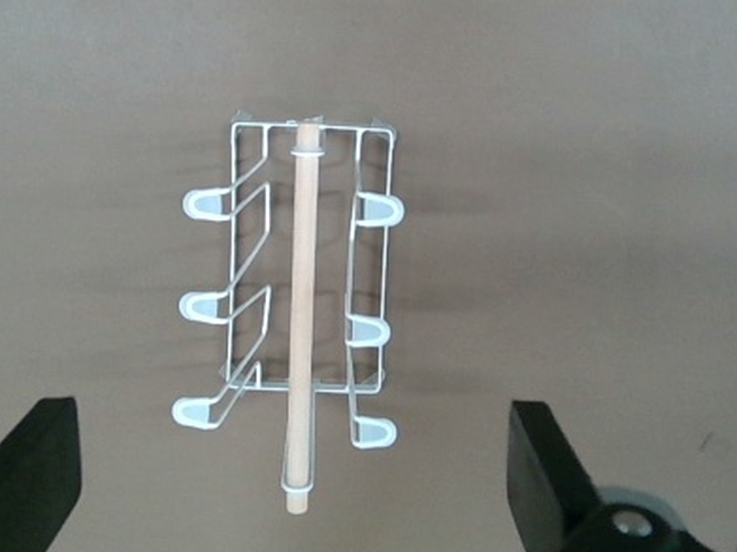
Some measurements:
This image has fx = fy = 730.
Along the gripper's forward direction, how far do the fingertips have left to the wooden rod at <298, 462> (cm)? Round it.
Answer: It's 28 centimetres.
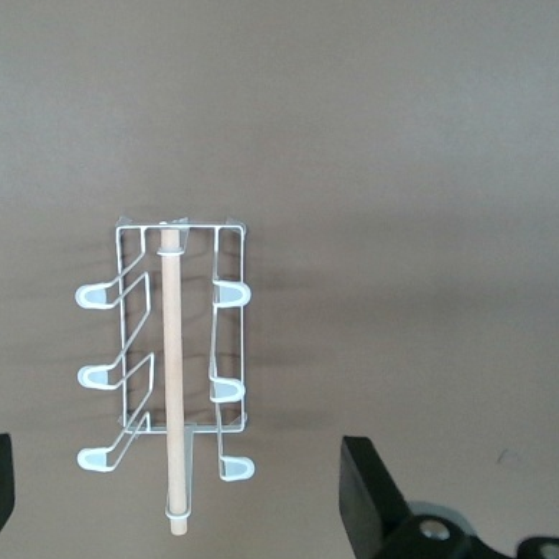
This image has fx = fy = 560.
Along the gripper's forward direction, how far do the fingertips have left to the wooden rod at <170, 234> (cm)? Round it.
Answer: It's 26 centimetres.
